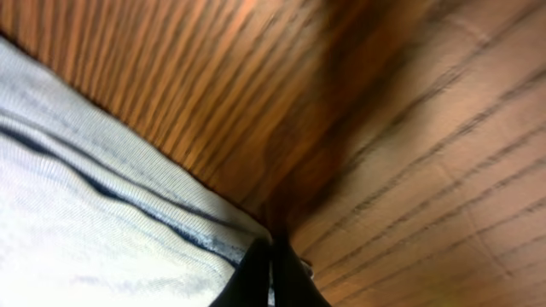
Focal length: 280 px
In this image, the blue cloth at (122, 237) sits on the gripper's left.
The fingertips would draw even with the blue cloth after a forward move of 0.007 m.
